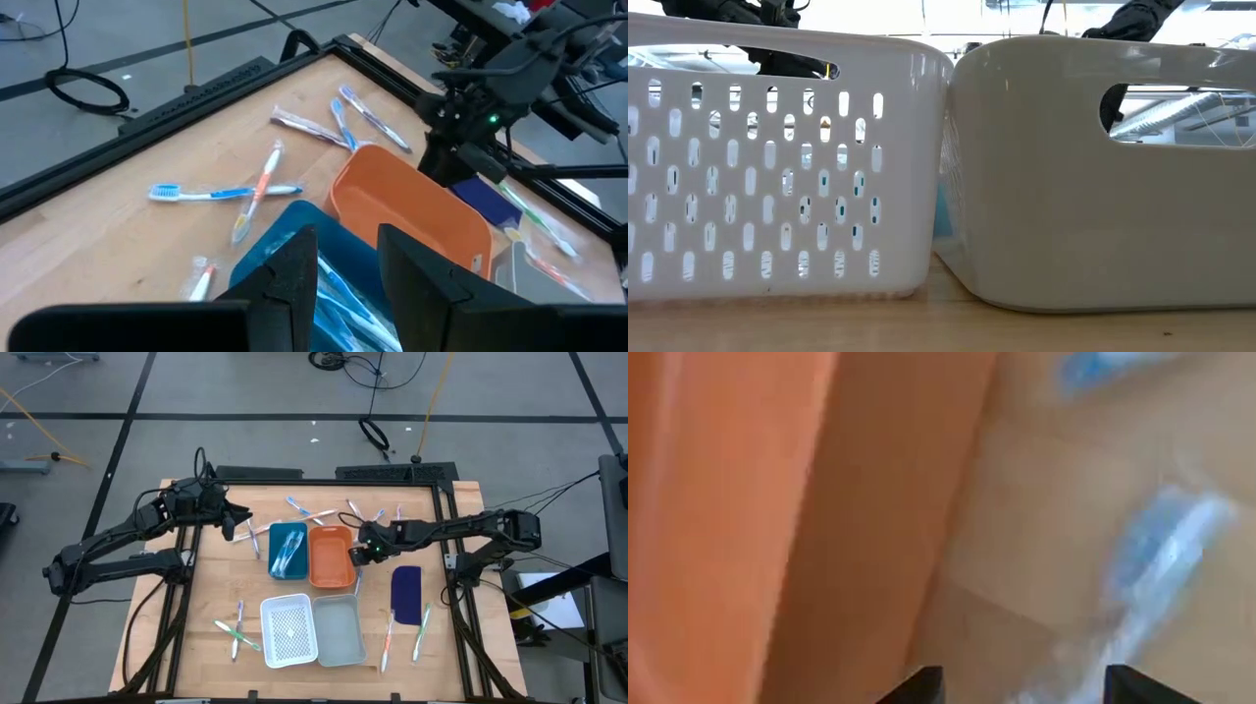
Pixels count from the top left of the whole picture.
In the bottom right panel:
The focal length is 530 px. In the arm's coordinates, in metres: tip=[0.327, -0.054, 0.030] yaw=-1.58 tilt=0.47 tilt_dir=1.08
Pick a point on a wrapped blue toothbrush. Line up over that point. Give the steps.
Wrapped blue toothbrush: at (1115, 633)
Spot straight below the gripper: (1065, 650)
Gap right in the image ≈ 0.013 m
Gap up in the image ≈ 0.006 m
Image right, in the arm's axes = (cos(yaw), sin(yaw)) = (cos(-1.58), sin(-1.58)) = (-0.009, -1.000)
Image up, in the arm's axes = (-sin(yaw), cos(yaw)) = (1.000, -0.009)
Move = gap right × image right + gap up × image up = 0.013 × (-0.009, -1.000) + 0.006 × (1.000, -0.009) = (0.006, -0.013) m
Goal = tip + move = (0.327, -0.054) + (0.006, -0.013) = (0.333, -0.067) m
Distance to move = √(0.006² + (-0.013)²) = 0.014 m
Lined up to begin with (within 0.02 m)? 0.014 < 0.02, so yes
